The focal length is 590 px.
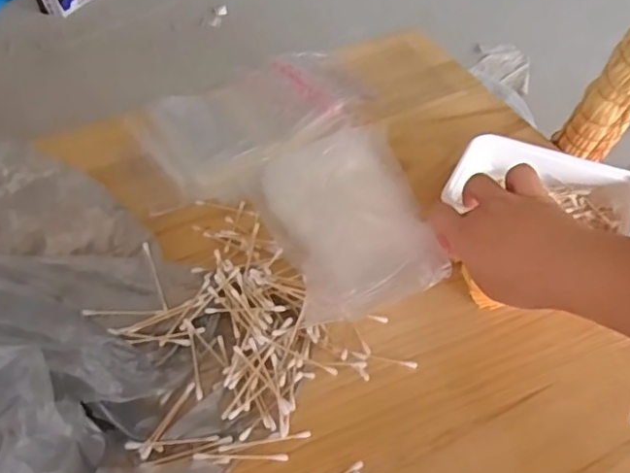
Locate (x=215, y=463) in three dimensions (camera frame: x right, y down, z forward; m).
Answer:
(-0.074, 0.169, 0.438)

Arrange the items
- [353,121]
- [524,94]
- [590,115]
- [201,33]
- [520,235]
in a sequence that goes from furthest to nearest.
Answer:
[201,33], [524,94], [353,121], [590,115], [520,235]

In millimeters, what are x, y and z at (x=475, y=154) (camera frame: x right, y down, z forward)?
(159, -81, 591)

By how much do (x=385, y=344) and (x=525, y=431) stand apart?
125 mm

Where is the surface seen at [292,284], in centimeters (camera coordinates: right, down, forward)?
(-2.0, 4.3, 53.5)

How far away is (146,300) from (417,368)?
0.791ft

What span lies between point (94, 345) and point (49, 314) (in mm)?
47

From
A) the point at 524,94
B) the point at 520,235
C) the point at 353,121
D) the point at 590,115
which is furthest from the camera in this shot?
the point at 524,94

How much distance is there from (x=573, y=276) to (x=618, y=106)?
23.6cm

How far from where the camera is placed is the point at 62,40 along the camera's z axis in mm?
1681

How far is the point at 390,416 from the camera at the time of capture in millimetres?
467

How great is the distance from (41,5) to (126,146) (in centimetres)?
138.4

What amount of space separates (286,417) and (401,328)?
127mm

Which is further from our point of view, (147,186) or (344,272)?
(147,186)

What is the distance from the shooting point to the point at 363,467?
440 mm

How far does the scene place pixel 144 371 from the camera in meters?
0.470

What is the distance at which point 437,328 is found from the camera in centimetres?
51.1

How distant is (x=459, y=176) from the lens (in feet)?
1.887

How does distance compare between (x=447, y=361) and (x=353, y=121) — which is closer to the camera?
(x=447, y=361)

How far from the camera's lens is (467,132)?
68.3cm

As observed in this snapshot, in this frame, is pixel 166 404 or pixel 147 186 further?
pixel 147 186

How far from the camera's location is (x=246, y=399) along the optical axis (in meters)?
0.472

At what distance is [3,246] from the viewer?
0.504 m
